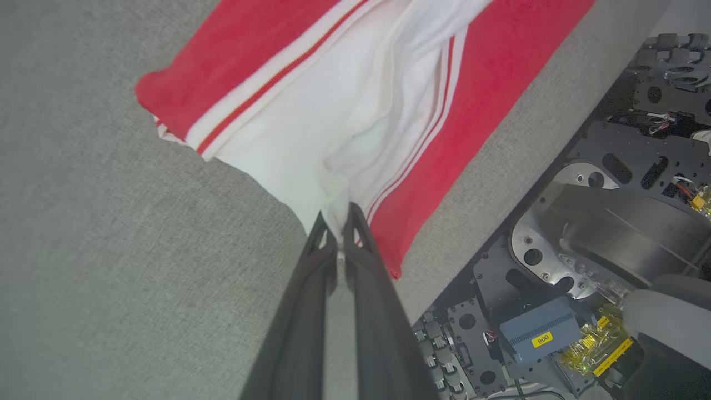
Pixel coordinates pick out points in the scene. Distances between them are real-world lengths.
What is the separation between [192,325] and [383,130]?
179 millimetres

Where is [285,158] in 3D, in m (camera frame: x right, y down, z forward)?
(-0.039, -0.019, 0.153)

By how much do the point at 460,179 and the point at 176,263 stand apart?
192 millimetres

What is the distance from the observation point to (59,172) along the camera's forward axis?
0.536 ft

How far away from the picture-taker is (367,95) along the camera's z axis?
0.144 m

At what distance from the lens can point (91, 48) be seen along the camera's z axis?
0.155 m

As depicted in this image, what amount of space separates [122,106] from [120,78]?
17mm

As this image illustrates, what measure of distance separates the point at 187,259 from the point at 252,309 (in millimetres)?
53

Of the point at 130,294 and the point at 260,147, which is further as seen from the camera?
the point at 130,294

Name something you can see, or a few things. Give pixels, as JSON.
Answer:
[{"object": "yellow sticker", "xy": [541, 339]}, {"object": "grey box", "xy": [557, 324]}]

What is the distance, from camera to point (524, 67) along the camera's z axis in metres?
0.169

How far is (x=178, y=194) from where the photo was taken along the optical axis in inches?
6.53

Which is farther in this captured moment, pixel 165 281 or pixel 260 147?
pixel 165 281

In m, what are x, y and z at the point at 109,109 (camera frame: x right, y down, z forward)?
(-0.150, -0.050, 0.159)

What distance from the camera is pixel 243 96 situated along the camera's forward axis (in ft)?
0.477

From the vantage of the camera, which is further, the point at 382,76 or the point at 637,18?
the point at 637,18

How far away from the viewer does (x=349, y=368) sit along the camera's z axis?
0.647ft

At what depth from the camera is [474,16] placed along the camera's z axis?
0.152 metres
